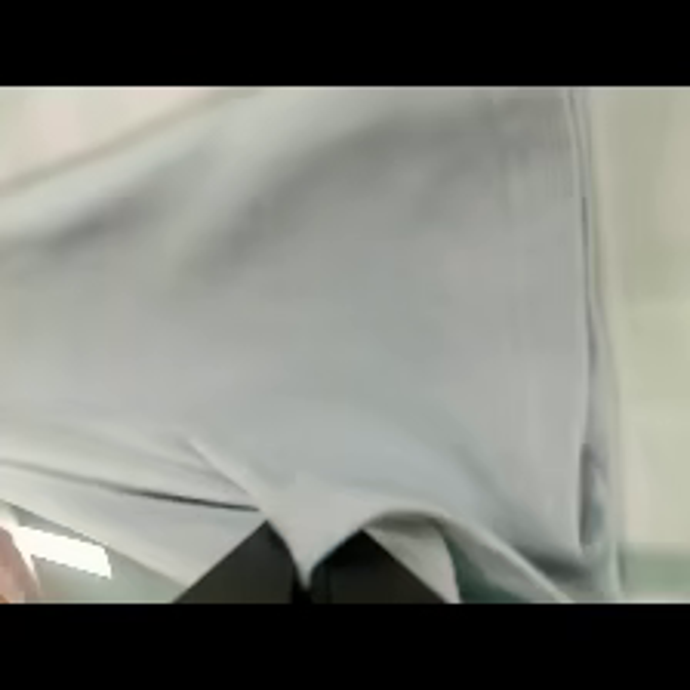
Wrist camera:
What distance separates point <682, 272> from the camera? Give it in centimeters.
18.7

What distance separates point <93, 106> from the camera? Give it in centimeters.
32.5

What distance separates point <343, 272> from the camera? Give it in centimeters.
26.1

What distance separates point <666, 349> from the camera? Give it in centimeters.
19.4

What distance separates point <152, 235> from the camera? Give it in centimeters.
31.1

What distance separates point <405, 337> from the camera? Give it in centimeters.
25.4

